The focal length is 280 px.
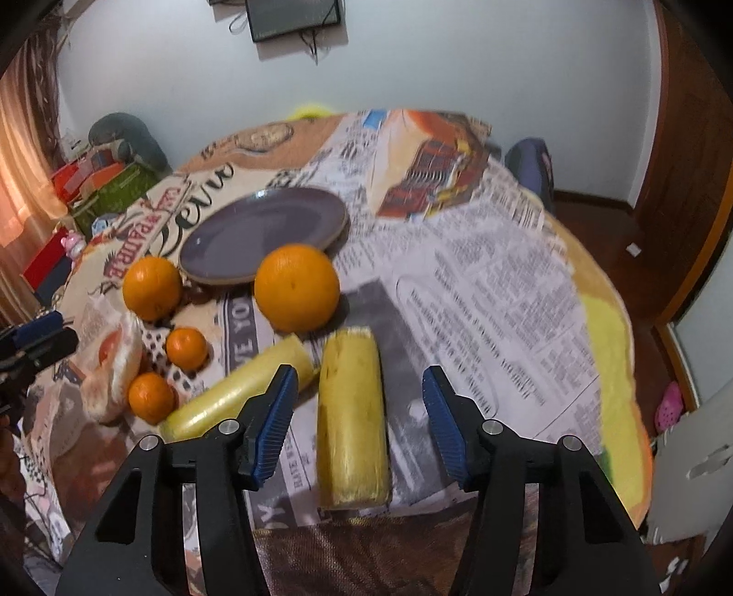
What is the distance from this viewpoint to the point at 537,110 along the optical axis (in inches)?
37.85

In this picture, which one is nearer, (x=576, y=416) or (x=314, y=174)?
(x=576, y=416)

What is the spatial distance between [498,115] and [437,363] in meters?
1.429

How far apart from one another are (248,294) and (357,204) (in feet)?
0.543

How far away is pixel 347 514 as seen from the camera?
124mm

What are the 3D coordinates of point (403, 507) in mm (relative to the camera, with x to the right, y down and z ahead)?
(25, 111, 125)

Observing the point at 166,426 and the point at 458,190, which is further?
the point at 458,190

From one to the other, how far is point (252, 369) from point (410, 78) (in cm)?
135.0

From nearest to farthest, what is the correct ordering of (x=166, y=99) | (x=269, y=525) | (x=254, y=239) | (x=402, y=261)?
(x=269, y=525) < (x=402, y=261) < (x=254, y=239) < (x=166, y=99)

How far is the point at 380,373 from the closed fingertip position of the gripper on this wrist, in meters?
0.040

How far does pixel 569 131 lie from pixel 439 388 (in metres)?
1.729

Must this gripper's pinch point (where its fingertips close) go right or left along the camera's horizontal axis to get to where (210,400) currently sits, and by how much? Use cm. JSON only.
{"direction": "left", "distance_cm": 8.6}

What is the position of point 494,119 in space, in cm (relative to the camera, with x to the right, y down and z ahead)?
(66.5, -90.1, 105.4)

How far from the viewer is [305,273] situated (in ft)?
0.617

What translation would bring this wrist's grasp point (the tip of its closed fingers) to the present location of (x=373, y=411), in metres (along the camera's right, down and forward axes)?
(0.007, 0.021, 0.014)

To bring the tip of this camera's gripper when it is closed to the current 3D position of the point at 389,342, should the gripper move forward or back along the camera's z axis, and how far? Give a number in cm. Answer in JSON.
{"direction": "forward", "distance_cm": 6.6}

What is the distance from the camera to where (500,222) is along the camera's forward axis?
267 mm

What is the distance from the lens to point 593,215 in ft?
4.105

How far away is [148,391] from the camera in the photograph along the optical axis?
151mm

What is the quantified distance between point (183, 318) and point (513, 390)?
0.913 ft

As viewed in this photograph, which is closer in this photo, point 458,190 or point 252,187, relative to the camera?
point 458,190

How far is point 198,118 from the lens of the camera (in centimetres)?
105.7

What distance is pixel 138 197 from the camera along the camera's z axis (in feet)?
3.729

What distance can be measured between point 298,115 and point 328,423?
4.550 feet

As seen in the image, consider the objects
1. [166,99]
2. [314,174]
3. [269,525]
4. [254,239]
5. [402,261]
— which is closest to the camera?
[269,525]

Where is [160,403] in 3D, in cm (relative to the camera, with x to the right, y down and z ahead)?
(-13.9, 7.0, 15.5)

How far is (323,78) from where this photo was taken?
971 mm
